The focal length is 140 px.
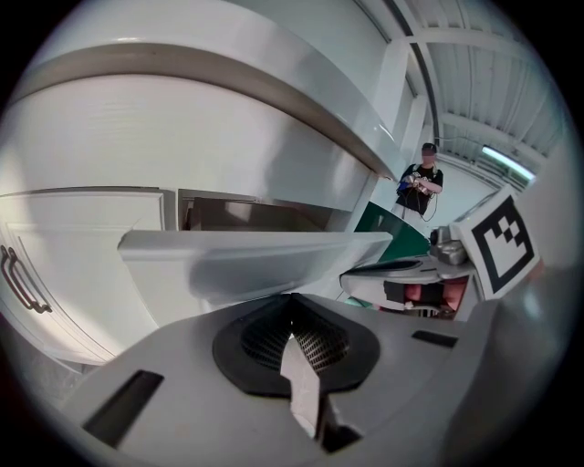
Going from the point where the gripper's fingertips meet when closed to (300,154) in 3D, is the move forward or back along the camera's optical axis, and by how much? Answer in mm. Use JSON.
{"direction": "forward", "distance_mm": 27}

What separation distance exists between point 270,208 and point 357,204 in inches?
7.88

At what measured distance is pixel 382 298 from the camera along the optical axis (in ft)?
0.370

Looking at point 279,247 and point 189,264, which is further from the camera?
point 279,247

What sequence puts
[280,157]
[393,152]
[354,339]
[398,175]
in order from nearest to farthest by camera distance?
[354,339], [280,157], [393,152], [398,175]

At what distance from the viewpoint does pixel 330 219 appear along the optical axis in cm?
29.4

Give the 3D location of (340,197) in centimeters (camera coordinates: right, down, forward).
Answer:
(8.2, -5.5, 21.3)

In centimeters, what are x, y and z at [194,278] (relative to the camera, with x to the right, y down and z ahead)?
(-5.7, 2.8, 7.0)

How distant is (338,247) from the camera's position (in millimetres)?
119

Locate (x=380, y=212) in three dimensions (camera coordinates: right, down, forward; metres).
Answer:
(0.266, -0.054, 0.359)

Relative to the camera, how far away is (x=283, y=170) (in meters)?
0.137

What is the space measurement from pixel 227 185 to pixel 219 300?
98 mm

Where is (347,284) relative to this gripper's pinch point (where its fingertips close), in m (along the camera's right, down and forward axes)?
(0.059, 0.009, 0.039)

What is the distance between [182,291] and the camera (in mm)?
70

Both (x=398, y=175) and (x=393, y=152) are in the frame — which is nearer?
(x=393, y=152)

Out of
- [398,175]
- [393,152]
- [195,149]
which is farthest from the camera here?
[398,175]

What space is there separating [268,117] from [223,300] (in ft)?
0.512

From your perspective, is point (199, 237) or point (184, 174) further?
point (184, 174)

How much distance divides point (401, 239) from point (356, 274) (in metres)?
0.325

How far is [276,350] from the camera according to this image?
3.24 inches

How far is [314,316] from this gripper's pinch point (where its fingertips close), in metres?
0.033

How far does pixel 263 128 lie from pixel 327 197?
0.127m

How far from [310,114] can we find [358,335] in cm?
16.5

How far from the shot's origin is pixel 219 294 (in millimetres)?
85

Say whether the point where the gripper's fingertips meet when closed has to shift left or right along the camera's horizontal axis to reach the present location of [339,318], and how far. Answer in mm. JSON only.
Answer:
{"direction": "right", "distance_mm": 21}

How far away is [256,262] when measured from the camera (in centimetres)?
8.7

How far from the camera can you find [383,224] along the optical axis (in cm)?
36.1
